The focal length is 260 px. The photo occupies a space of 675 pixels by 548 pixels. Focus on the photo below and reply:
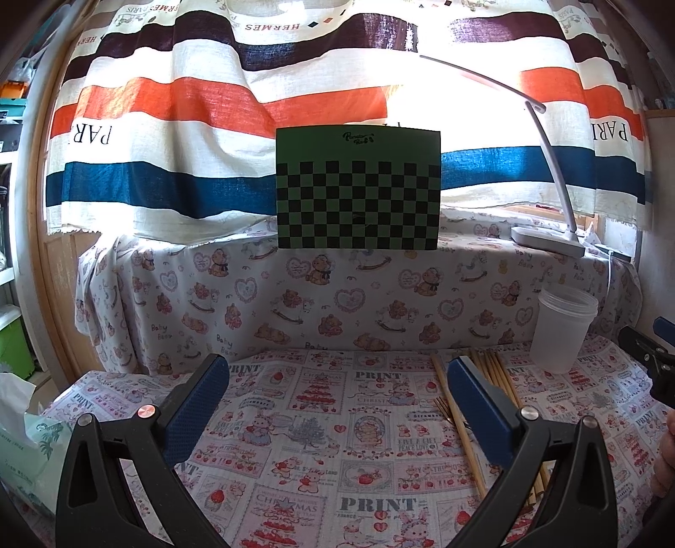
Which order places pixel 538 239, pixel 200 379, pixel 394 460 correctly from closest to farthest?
pixel 200 379 < pixel 394 460 < pixel 538 239

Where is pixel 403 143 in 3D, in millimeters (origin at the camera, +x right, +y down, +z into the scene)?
(69, -141, 230)

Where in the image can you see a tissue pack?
[25,447]

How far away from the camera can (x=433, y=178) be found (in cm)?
24.2

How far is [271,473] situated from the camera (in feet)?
0.515

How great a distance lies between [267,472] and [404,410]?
142mm

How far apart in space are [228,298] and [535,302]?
1.450ft

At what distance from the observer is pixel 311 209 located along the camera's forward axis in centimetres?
26.0

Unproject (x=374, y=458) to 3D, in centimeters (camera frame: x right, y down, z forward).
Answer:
(3.2, 14.5, 17.5)

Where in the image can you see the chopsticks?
[498, 379]

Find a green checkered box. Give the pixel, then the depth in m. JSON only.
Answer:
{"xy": [359, 189], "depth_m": 0.250}

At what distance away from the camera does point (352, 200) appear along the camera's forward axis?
0.255m

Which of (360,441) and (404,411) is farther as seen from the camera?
(404,411)

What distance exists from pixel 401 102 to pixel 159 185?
401 mm

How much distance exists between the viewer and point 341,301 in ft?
1.025

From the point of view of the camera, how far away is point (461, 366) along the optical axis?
9.2 cm

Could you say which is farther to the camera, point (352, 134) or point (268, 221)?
point (268, 221)

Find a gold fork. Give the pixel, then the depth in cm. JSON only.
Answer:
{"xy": [443, 406], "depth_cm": 22.7}

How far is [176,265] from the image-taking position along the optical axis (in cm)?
31.4

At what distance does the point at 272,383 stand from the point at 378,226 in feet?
0.682

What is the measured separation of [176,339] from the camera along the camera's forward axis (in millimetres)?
352
